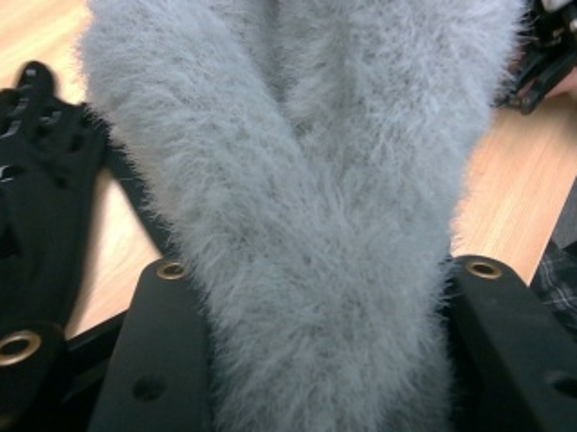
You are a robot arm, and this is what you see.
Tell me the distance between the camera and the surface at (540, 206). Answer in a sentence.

From where the picture was taken, the surface at (540, 206) is about 382 mm away.

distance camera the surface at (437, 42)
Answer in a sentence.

The distance between the lens and the surface at (437, 42) is 69 mm.

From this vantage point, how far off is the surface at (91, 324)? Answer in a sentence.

By my estimate, the surface at (91, 324) is 272 mm from the camera.

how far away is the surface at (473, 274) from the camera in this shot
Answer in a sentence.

Measured from the camera, the surface at (473, 274) is 81 mm away.

